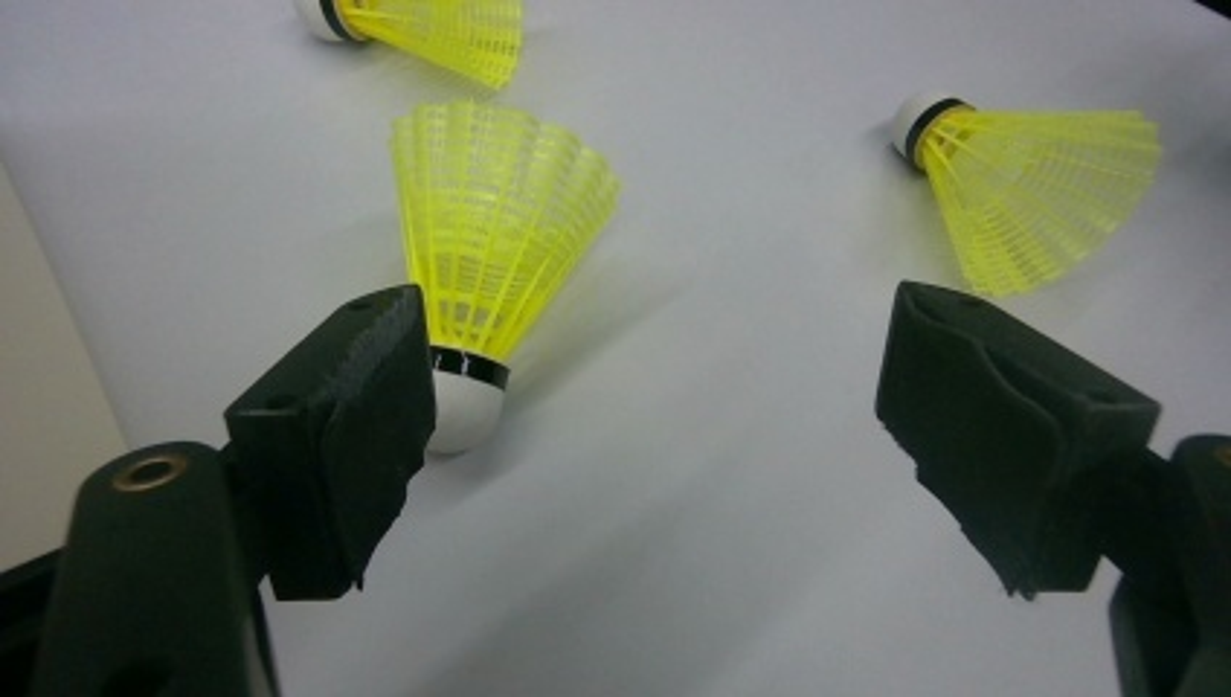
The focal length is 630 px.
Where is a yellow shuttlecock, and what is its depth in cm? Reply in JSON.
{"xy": [1040, 175], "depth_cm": 20.1}
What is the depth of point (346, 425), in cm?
7.5
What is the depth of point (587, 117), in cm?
24.7
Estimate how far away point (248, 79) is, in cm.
23.5
